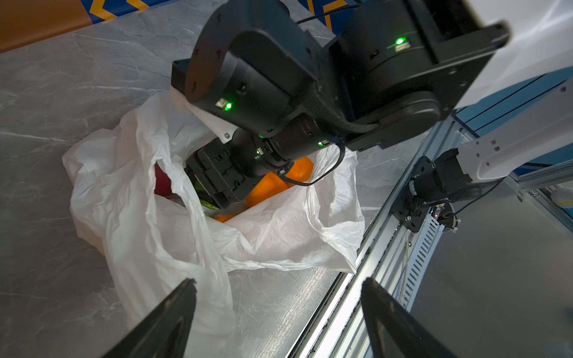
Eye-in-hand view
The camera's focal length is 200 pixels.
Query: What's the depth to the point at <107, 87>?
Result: 39.2cm.
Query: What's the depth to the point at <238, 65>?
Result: 10.4cm.
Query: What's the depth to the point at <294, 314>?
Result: 32.9cm.
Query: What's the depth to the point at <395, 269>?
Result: 39.9cm.
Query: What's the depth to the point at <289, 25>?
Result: 11.5cm.
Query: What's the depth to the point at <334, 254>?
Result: 26.7cm.
